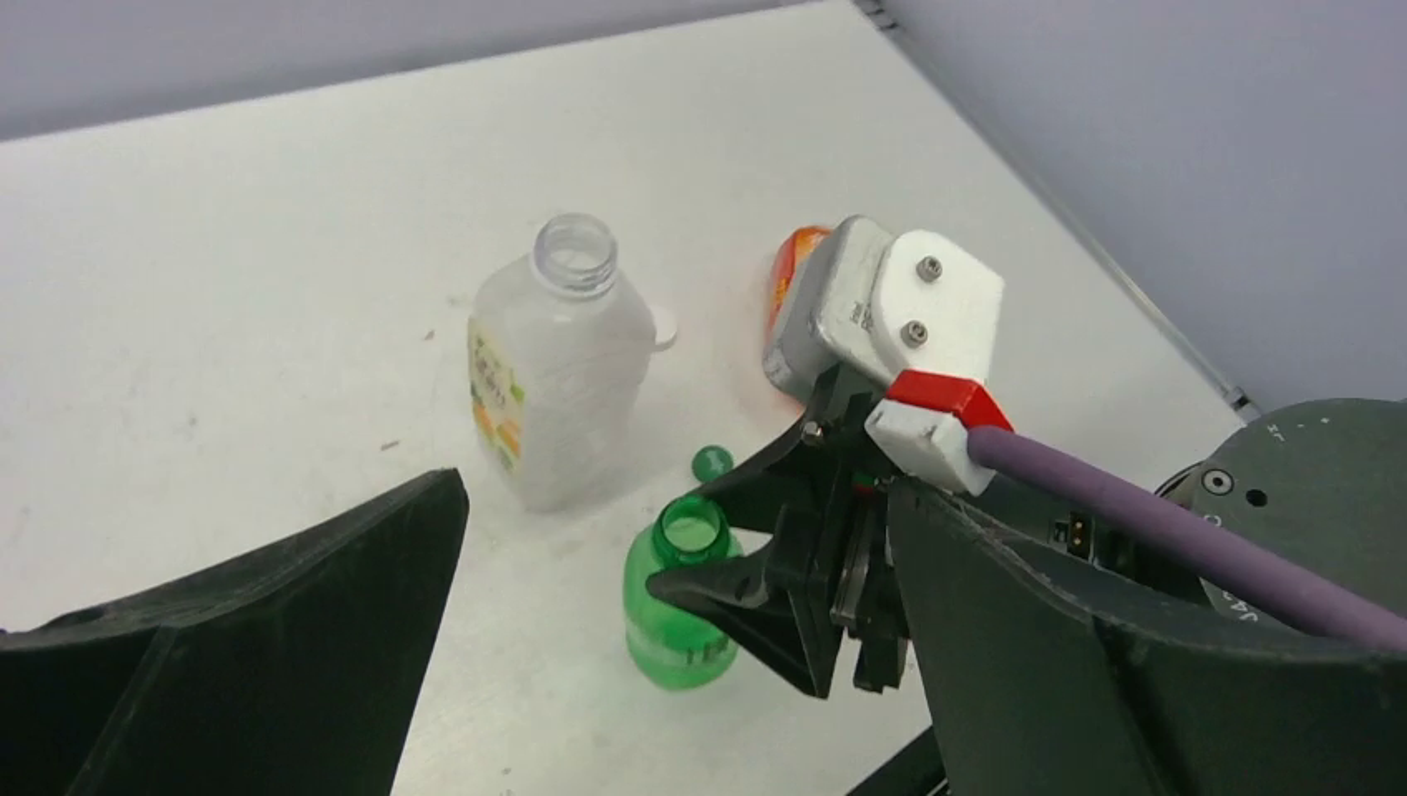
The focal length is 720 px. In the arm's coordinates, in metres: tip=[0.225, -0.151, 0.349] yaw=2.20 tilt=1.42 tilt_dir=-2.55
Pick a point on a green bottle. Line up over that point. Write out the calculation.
Green bottle: at (681, 647)
Where the gripper would land: (555, 705)
Offset right in the image ≈ 0.045 m
Offset up in the image ≈ 0.009 m
Image right, in the arm's axes = (cos(yaw), sin(yaw)) = (cos(2.20), sin(2.20)) = (-0.589, 0.808)
Image up, in the arm's axes = (-sin(yaw), cos(yaw)) = (-0.808, -0.589)
Move = offset right * image right + offset up * image up = 0.045 * (-0.589, 0.808) + 0.009 * (-0.808, -0.589) = (-0.034, 0.031) m
Goal = tip + move = (0.225, -0.151) + (-0.034, 0.031) = (0.191, -0.120) m
Length of the move = sqrt((-0.034)^2 + 0.031^2) = 0.046 m
Already lined up (within 0.02 m)? 0.046 >= 0.02, so no
